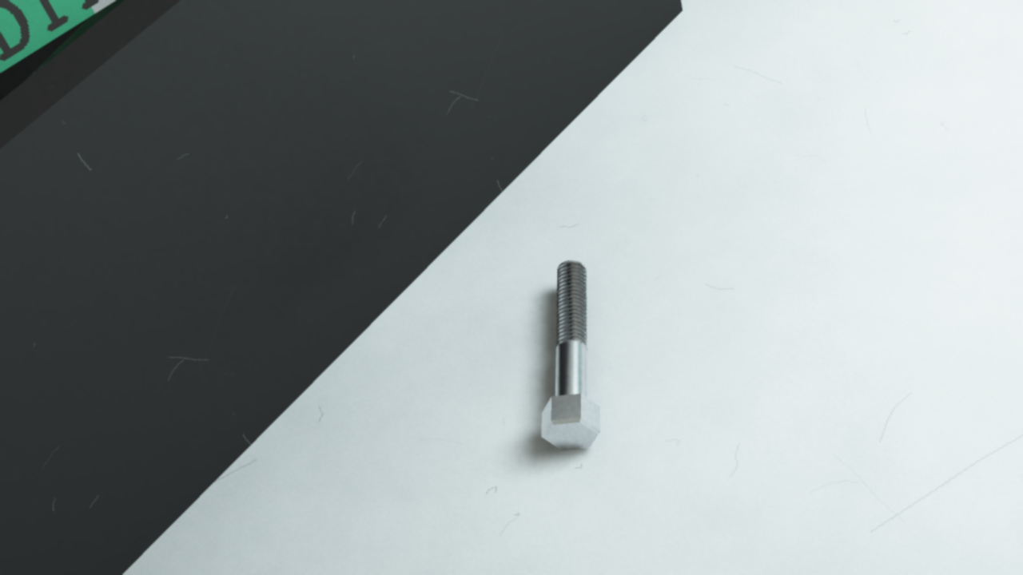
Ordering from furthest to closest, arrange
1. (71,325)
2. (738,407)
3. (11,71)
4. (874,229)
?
(11,71)
(874,229)
(738,407)
(71,325)

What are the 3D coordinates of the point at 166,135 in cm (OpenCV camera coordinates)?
(-7.5, -3.3, 34.3)

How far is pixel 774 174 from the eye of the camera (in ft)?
1.40

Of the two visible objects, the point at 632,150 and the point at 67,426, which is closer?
the point at 67,426

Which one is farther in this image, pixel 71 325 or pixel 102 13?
pixel 102 13

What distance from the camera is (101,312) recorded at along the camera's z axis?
1.143 feet

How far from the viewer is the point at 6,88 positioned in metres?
0.52

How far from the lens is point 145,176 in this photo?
343 mm

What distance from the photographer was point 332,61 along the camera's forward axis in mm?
373

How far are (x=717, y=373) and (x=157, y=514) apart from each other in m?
0.14

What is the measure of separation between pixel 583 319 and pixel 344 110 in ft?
0.26

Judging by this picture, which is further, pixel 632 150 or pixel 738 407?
pixel 632 150

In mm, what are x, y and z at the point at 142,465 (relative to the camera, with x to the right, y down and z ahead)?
(-88, 43, 378)

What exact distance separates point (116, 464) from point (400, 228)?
97mm

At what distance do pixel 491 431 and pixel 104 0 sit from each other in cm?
14.2

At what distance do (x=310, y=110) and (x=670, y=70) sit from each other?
132 mm

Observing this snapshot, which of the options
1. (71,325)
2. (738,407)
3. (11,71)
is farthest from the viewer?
(11,71)

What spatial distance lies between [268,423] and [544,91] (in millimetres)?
120

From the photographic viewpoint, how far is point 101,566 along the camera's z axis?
1.248 feet

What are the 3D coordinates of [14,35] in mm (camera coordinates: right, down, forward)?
(-117, -59, 370)

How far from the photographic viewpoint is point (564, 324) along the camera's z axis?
0.40 meters

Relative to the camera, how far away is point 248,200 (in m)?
0.37

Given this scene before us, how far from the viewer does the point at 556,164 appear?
0.45 metres
